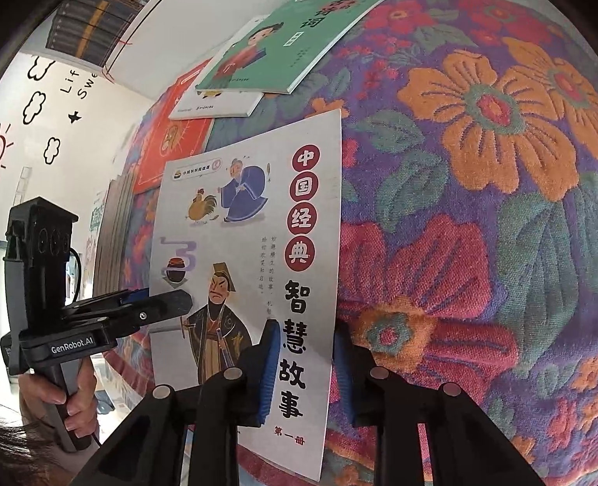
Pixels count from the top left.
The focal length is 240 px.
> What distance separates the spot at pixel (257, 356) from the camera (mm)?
84 mm
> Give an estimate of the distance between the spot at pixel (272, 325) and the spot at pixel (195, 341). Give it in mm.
99 mm
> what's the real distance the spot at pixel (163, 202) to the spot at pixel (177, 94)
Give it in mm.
222 mm
